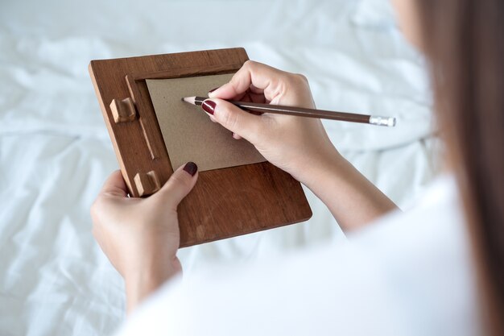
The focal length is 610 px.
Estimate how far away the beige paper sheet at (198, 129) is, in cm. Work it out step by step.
Edge pixels: (146, 80), (265, 160)
True size: about 17.4 cm
Size in the image = sqrt((265 - 146)^2 + (160 - 80)^2) = 143 px
Depth = focal length * true size / size in the image = 610 * 17.4 / 143 = 74.2 cm
